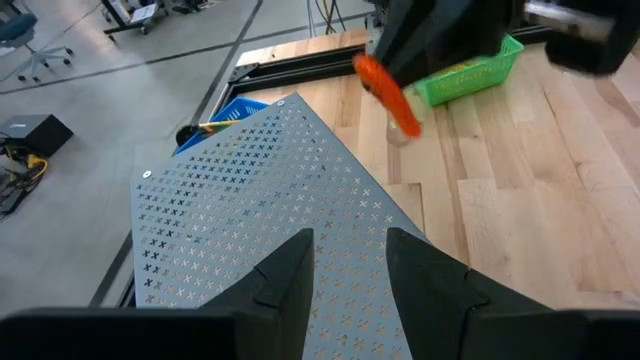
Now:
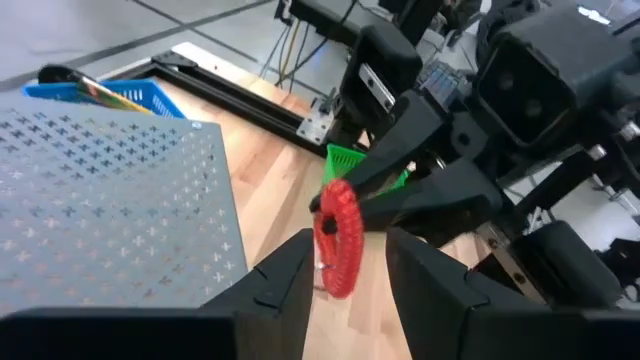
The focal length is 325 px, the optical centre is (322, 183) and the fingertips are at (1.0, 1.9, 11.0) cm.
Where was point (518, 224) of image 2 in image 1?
out of view
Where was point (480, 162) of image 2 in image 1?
out of view
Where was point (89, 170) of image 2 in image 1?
[241, 182]
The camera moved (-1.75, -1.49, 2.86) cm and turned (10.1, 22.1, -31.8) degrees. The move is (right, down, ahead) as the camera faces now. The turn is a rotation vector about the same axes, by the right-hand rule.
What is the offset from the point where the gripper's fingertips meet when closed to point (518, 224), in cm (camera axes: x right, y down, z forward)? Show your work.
In image 1: out of view, so can't triangulate
Depth by eye ≈ 15.9 cm
Right of the camera = (x − centre x) × depth ÷ focal length = (518 − 322) × 15.9 ÷ 325 = 9.6 cm
Down from the camera = (y − centre y) × depth ÷ focal length = (224 − 183) × 15.9 ÷ 325 = 2.0 cm
Offset = (right, down, depth) − fingertips = (9.6, 2.0, 15.9) − (1.0, 1.9, 11.0) = (8.6, 0.1, 4.9) cm
Would closing now pinch that exact spot? no
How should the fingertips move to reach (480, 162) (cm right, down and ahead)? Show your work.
In image 1: out of view, so can't triangulate
Depth by eye ≈ 15.7 cm
Right of the camera = (x − centre x) × depth ÷ focal length = (480 − 322) × 15.7 ÷ 325 = 7.6 cm
Down from the camera = (y − centre y) × depth ÷ focal length = (162 − 183) × 15.7 ÷ 325 = -1.0 cm
Offset = (right, down, depth) − fingertips = (7.6, -1.0, 15.7) − (1.0, 1.9, 11.0) = (6.6, -2.9, 4.7) cm
Would closing now pinch that exact spot? no
